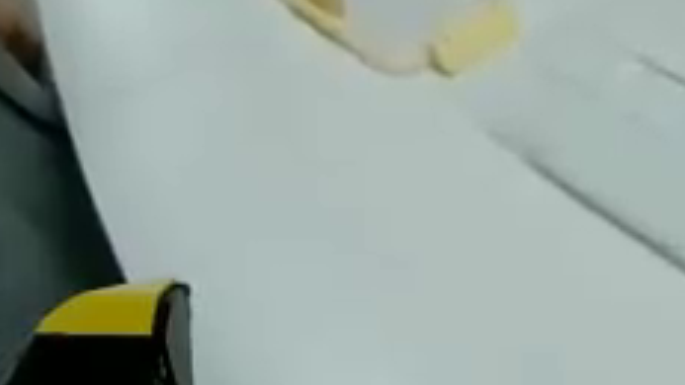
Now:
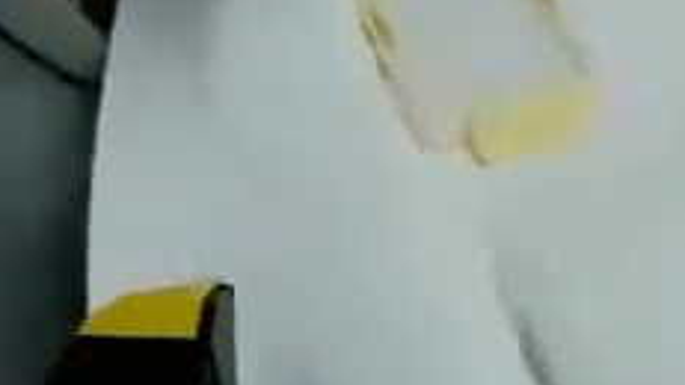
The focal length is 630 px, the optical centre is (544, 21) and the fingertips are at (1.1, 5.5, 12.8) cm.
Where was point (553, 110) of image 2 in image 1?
[491, 27]
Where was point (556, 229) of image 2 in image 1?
[528, 99]
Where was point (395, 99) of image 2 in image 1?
[348, 50]
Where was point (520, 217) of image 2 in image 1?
[494, 99]
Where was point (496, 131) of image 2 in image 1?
[453, 50]
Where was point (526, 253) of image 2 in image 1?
[509, 118]
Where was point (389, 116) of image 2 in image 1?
[348, 62]
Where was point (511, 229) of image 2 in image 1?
[489, 108]
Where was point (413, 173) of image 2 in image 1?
[387, 93]
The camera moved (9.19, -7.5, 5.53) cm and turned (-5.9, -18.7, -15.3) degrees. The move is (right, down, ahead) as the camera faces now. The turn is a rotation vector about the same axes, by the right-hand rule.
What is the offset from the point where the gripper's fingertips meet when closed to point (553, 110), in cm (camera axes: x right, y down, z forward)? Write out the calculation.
In image 1: (491, 27)
Lens distortion: small
Without the rotation = (491, 27) rotated by (5.9, 18.7, 15.3) degrees = (707, -25)
Parallax in x = 707 − 553 = 154 px
Pixels from centre = 707 − 544 = 163 px
Depth = (focal length × move right − pixels from centre × move ahead) / parallax = (630 × 9.19 − 163 × 5.53) / 154 = (5789.7 − 901.39) / 154 = 4888.31 / 154 = 31.7 cm
Right of the camera = (x − centre x) × depth / focal length = (553 − 544) × 31.7 / 630 = 0.5 cm
Down from the camera = (y − centre y) × depth / focal length = (110 − 21) × 31.7 / 630 = 4.5 cm
From the fingertips = (right, down, depth) − fingertips = (0.5, 4.5, 31.7) − (1.1, 5.5, 12.8) = (-0.6, -1.0, 18.9) cm
Between the fingers? no
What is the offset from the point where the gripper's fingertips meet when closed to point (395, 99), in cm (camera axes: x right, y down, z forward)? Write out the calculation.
In image 1: (348, 50)
Lens distortion: small
Without the rotation = (348, 50) rotated by (5.9, 18.7, 15.3) degrees = (565, -38)
Parallax in x = 565 − 395 = 170 px
Pixels from centre = 565 − 544 = 21 px
Depth = (focal length × move right − pixels from centre × move ahead) / parallax = (630 × 9.19 − 21 × 5.53) / 170 = (5789.7 − 116.13) / 170 = 5673.57 / 170 = 33.4 cm
Right of the camera ≈ -8.1 cm
Down from the camera ≈ 4.2 cm
From the fingertips = (right, down, depth) − fingertips = (-8.1, 4.2, 33.4) − (1.1, 5.5, 12.8) = (-9.2, -1.3, 20.6) cm
Between the fingers? no
